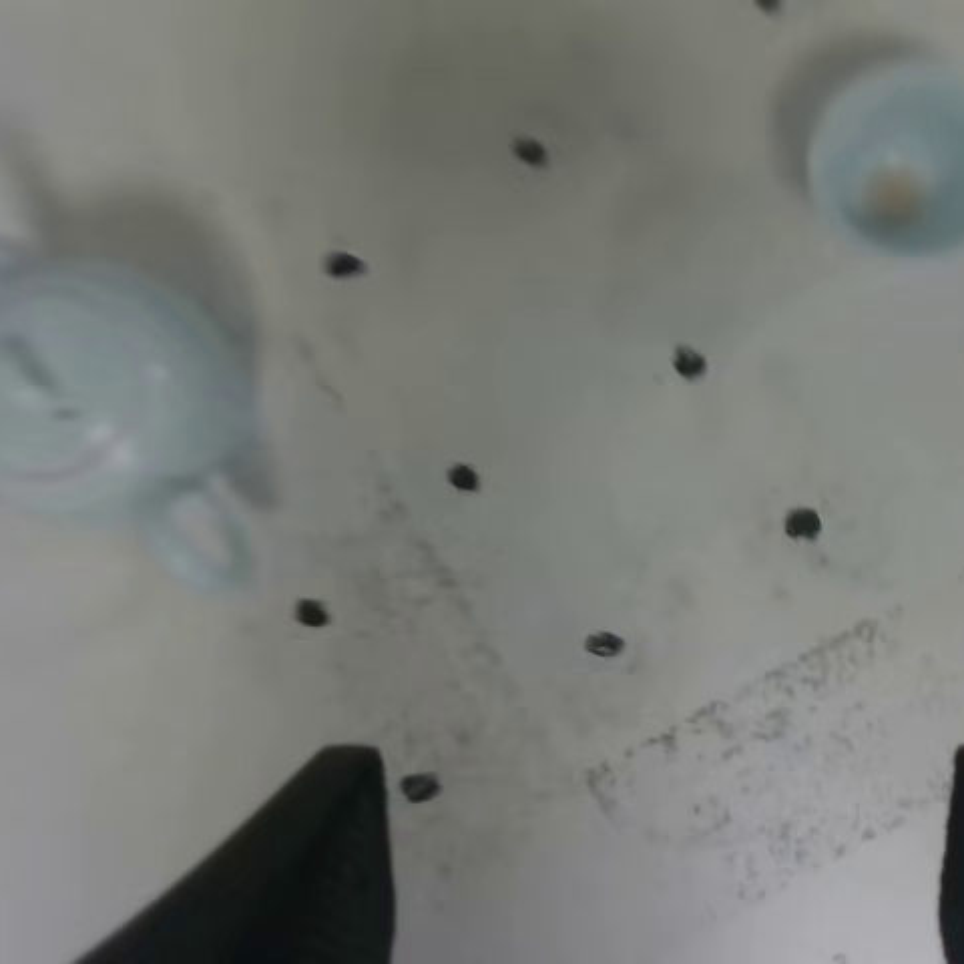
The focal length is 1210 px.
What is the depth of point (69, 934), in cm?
37.4
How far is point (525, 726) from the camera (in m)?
0.367
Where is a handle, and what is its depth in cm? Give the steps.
Pixel: (209, 571)
Opposite edges: (163, 559), (242, 520)
Size in the image = sqrt((242 - 163)**2 + (559 - 520)**2) = 88 px
Physical size ~ 2.7 cm
Depth = focal length * physical size / size in the image = 1210 * 2.7 / 88 = 37.1 cm
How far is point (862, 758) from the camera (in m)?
0.362
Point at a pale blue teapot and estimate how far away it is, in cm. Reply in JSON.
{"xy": [121, 386], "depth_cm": 31.0}
